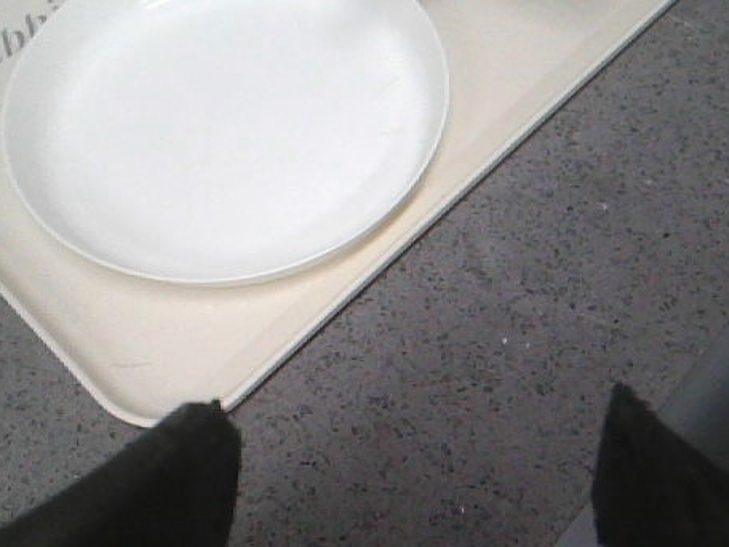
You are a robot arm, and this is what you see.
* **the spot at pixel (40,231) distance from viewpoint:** 33 cm
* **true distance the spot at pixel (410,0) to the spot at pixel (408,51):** 2 cm
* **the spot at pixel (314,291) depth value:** 31 cm
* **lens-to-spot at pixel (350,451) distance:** 28 cm
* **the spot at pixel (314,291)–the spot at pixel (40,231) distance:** 12 cm
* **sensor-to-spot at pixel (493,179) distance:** 33 cm
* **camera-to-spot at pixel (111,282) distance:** 32 cm
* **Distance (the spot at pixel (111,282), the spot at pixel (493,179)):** 16 cm
